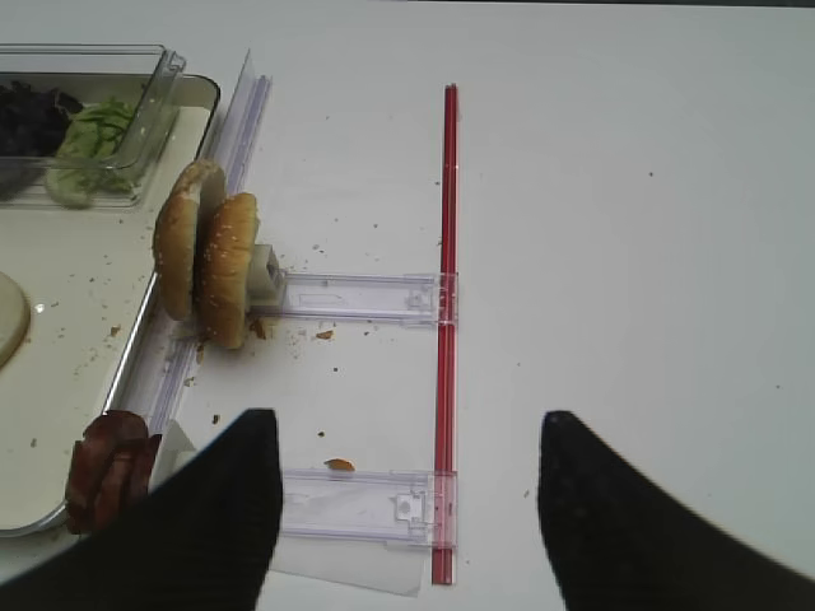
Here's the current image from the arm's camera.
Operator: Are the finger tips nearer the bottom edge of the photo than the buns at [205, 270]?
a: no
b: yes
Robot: b: yes
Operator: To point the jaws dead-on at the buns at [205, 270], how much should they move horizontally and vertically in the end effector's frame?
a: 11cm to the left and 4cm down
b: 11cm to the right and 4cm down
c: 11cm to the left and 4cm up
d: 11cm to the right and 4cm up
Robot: a: 11cm to the left and 4cm down
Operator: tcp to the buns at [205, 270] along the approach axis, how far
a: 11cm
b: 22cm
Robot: b: 22cm
